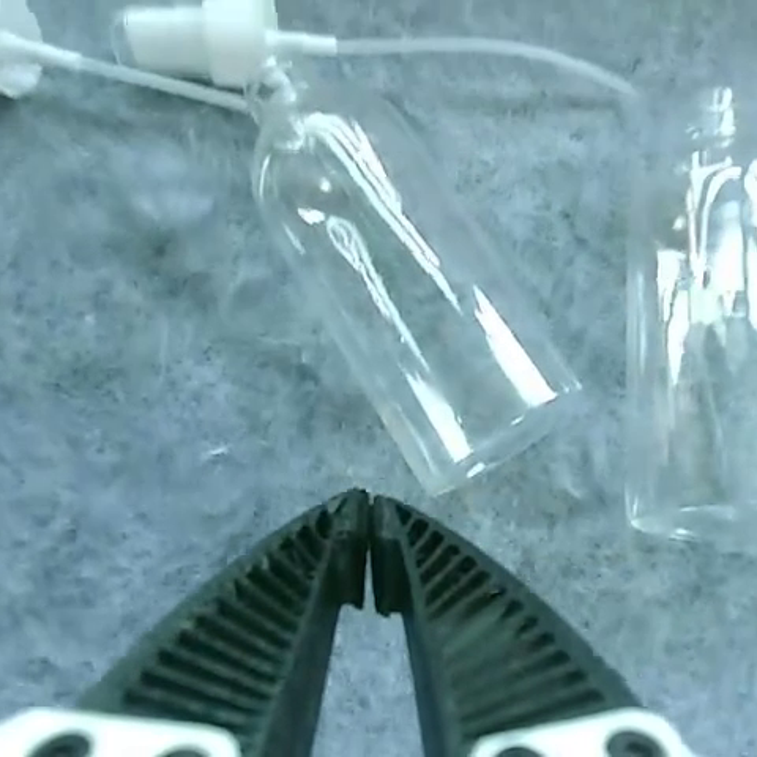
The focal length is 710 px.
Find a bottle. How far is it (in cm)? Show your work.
Position in the image: (447, 347)
Endpoints: (275, 65), (516, 451)
Size in the image = √((516 − 275)² + (451 − 65)²) = 455 px
Physical size ≈ 12.2 cm
Depth = focal length × physical size / size in the image = 710 × 12.2 / 455 = 19.0 cm
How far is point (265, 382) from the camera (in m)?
0.178
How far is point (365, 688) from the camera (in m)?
0.159
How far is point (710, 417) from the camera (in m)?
0.185
